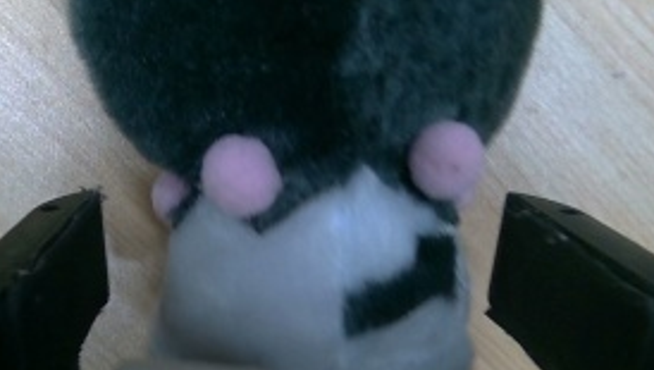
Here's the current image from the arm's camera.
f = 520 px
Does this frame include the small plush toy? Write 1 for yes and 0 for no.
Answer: 1
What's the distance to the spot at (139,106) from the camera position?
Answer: Roughly 2.4in from the viewpoint.
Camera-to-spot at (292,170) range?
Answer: 2.3in from the camera.
